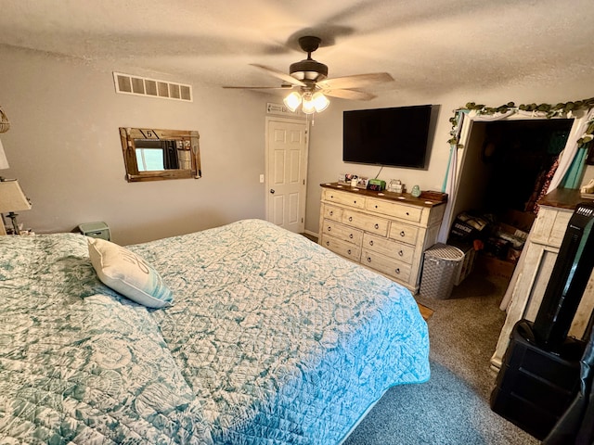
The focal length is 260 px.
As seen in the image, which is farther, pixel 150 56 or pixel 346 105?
pixel 346 105

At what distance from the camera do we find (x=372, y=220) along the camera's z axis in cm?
324

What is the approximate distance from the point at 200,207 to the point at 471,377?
337 cm

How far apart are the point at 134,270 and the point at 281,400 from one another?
95cm

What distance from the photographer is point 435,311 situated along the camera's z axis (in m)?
2.70

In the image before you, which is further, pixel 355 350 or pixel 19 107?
pixel 19 107

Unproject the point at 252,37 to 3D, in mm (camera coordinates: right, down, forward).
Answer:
(-289, -1212, 1676)

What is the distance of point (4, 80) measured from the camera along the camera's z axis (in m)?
2.10

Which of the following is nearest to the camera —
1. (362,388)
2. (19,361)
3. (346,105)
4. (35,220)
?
(19,361)

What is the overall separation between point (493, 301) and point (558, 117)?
193 centimetres

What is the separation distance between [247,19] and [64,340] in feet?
5.73

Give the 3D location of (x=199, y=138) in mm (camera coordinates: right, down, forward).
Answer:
(-1239, -1063, 3238)

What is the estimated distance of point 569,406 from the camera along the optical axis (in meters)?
1.29

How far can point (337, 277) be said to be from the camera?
1.70 m

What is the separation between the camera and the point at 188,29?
159 centimetres

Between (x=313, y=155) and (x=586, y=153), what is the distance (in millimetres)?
3172

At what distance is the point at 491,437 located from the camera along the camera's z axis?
156 cm

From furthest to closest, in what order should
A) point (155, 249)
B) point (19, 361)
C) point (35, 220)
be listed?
point (35, 220), point (155, 249), point (19, 361)

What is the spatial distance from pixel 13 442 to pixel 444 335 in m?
2.76

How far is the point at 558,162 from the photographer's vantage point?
2.47m

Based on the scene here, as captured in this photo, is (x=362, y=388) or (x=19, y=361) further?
(x=362, y=388)

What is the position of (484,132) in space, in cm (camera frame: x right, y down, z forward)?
(232, -112, 318)

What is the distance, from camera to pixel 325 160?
425cm
